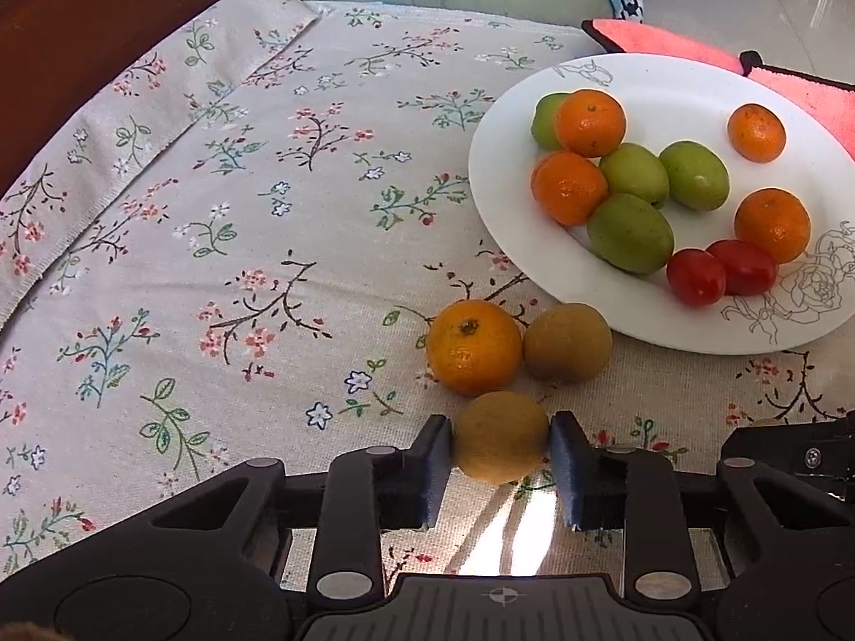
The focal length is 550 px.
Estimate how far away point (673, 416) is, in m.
0.18
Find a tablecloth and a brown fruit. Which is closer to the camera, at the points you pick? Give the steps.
Tablecloth: pixel (175, 230), depth ≈ 22.5 cm
Brown fruit: pixel (567, 341), depth ≈ 17.5 cm
Comparison: 17.5 < 22.5
Closer to the camera: brown fruit
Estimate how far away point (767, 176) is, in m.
0.25
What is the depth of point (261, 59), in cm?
33.2
